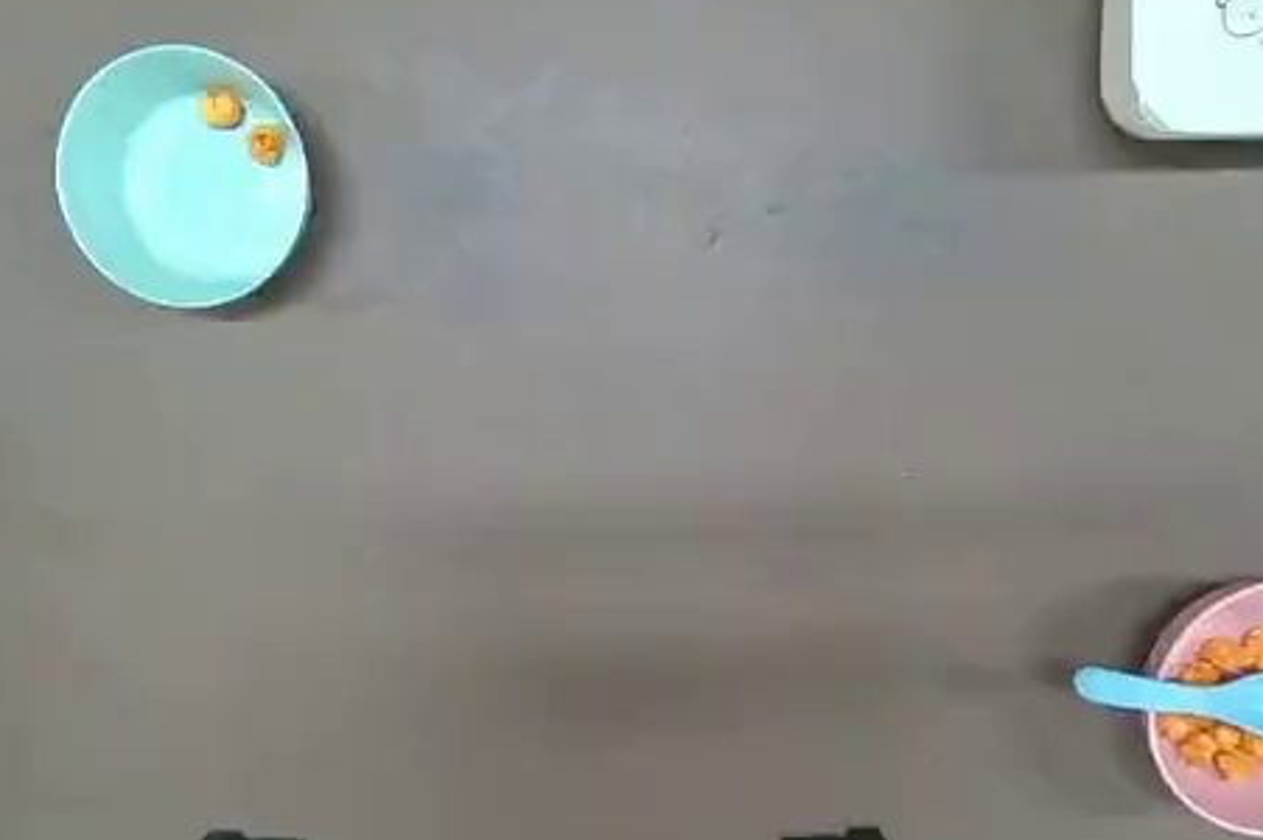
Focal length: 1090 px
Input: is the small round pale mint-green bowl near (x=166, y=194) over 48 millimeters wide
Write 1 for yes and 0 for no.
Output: 1
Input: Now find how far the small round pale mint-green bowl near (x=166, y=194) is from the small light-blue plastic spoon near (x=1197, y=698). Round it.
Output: That's roughly 57 centimeters.
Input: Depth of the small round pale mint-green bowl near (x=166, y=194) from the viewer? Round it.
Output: Around 54 centimeters.
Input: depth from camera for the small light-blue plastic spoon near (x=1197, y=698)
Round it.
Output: The small light-blue plastic spoon near (x=1197, y=698) sits about 53 centimeters away.
